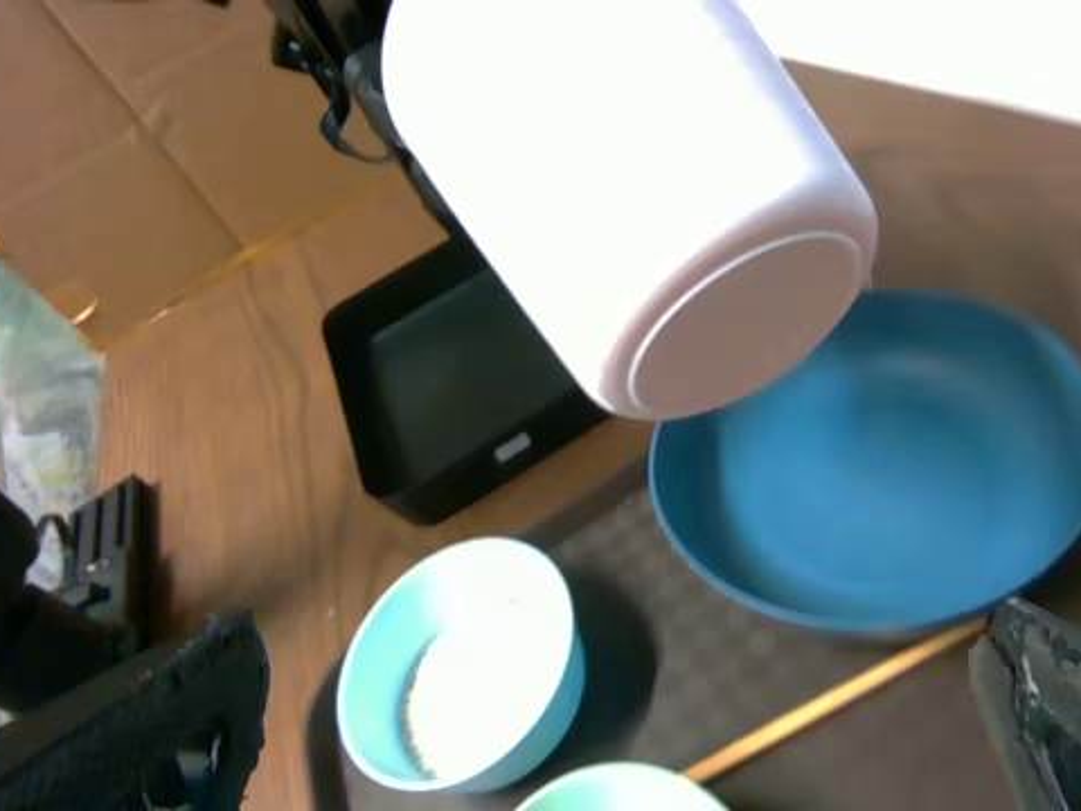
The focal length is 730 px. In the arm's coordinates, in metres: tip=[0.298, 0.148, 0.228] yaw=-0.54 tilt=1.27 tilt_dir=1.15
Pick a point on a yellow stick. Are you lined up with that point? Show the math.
Yellow stick: pixel (890, 667)
Going straight down, the gripper lands: below the picture
Offset right in the picture: about 0.039 m
Offset up in the picture: about 0.105 m
Picture right, in the arm's axes = (cos(yaw), sin(yaw)) = (cos(-0.54), sin(-0.54)) = (0.858, -0.514)
Picture up, in the arm's axes = (-sin(yaw), cos(yaw)) = (0.514, 0.858)
Move = offset right * picture right + offset up * picture up = 0.039 * (0.858, -0.514) + 0.105 * (0.514, 0.858) = (0.087, 0.070) m
Goal = tip + move = (0.298, 0.148) + (0.087, 0.070) = (0.385, 0.218) m
Length of the move = sqrt(0.087^2 + 0.070^2) = 0.112 m
Lined up (within 0.02 m)? 0.112 >= 0.02, so no
